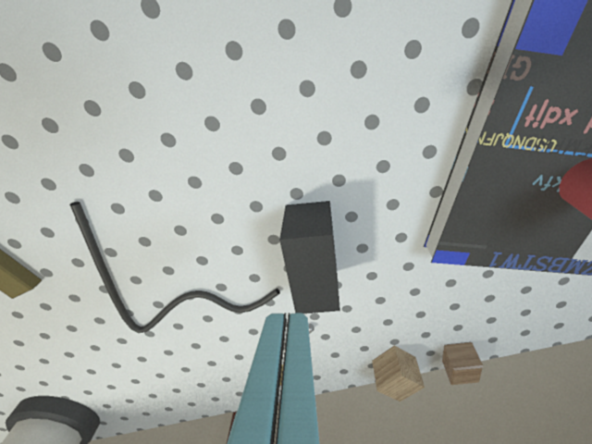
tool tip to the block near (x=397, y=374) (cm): 22.4
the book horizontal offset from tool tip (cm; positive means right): 15.2
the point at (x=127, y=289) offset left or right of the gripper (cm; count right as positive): -15.3
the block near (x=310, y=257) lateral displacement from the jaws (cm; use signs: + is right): 0.6
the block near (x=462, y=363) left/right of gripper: right
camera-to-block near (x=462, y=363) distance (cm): 29.7
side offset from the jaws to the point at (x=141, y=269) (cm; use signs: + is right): -13.4
